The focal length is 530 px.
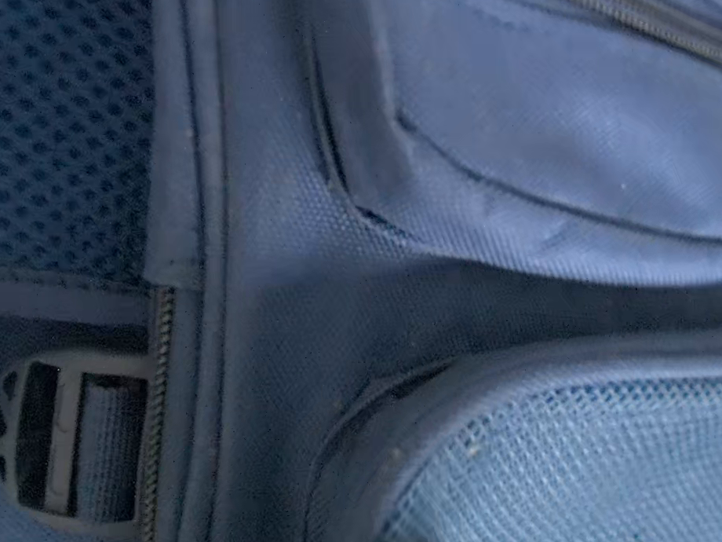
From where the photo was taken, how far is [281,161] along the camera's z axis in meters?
0.086

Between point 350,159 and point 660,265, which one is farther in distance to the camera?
point 660,265

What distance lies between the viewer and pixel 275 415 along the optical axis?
9.2 centimetres

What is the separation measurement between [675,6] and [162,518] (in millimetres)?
135

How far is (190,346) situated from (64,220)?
0.037 metres

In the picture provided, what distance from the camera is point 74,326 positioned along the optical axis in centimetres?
11.3

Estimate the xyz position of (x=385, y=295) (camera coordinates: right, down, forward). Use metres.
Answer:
(0.005, 0.004, 0.095)

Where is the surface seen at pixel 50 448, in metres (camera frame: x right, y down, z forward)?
(-0.061, 0.033, 0.103)

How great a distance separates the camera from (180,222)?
0.088 m

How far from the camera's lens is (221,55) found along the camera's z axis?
0.083m

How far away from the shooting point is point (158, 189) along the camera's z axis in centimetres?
8.7

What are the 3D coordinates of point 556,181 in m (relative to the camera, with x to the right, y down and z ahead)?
(0.035, -0.015, 0.094)

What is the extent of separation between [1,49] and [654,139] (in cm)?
12.2

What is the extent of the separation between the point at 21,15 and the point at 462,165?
3.14 inches

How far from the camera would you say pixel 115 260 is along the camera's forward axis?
0.108 metres

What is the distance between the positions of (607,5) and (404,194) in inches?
2.14

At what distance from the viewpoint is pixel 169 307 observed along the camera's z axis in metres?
0.091

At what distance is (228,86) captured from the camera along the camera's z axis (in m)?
0.084

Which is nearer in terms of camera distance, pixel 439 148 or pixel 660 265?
pixel 439 148

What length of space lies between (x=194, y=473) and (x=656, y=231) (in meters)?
0.098
